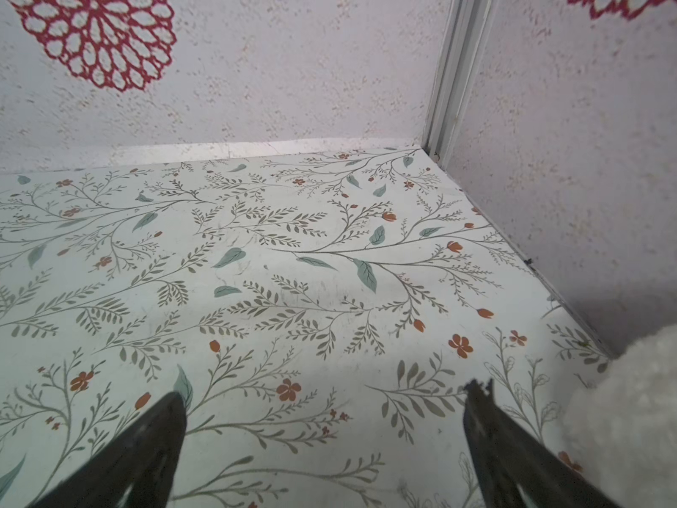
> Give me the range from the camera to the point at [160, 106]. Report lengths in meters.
approx. 0.390 meters
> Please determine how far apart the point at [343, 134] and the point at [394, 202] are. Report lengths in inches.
approx. 7.5 inches
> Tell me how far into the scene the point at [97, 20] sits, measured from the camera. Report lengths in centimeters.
approx. 32.1 centimeters
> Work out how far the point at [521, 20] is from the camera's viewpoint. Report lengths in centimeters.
approx. 32.5 centimeters
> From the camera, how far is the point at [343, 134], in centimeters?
approx. 47.0 centimeters
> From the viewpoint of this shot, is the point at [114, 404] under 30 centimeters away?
yep
